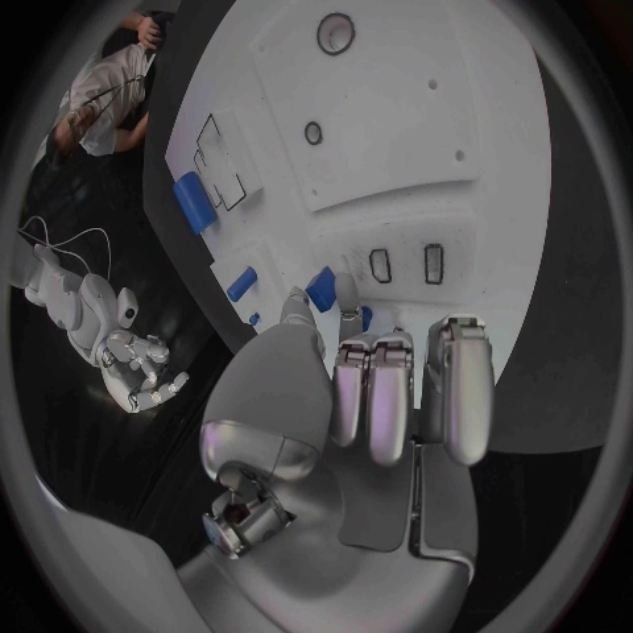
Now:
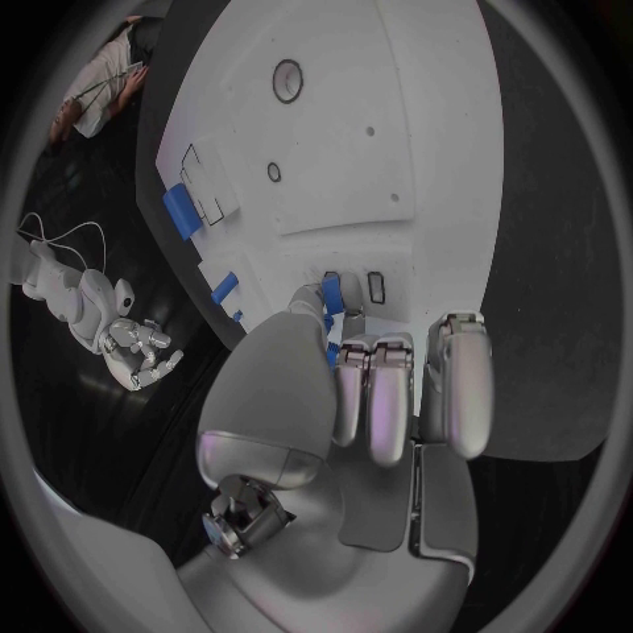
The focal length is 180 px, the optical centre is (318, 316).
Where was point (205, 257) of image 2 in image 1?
[217, 256]
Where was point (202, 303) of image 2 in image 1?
[212, 312]
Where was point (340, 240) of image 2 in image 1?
[391, 212]
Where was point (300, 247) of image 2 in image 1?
[338, 225]
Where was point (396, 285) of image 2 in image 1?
[457, 259]
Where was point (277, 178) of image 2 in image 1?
[317, 140]
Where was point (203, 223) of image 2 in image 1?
[218, 214]
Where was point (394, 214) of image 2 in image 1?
[459, 174]
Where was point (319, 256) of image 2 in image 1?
[366, 231]
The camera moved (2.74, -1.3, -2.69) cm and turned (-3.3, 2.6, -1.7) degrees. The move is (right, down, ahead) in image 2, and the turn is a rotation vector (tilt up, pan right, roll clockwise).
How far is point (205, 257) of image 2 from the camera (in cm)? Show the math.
Match in image 1: (217, 256)
Lens distortion: too large to triangulate
Depth ≈ 27.1 cm
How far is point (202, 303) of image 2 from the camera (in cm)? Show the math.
Match in image 1: (212, 312)
Lens distortion: too large to triangulate
Depth ≈ 50.2 cm
